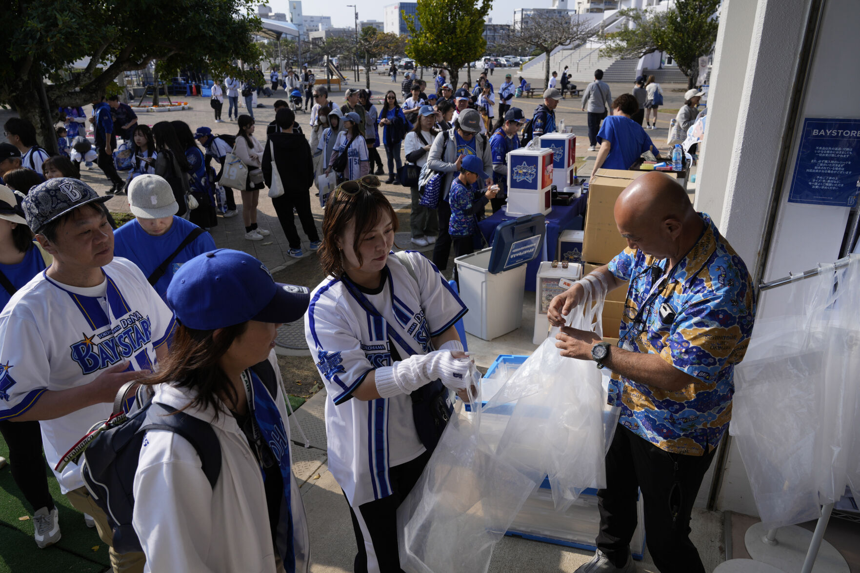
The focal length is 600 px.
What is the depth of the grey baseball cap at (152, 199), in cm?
244.9
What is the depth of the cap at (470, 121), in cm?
519.7
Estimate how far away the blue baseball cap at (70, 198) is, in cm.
169.0
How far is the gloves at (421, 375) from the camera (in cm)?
163.0
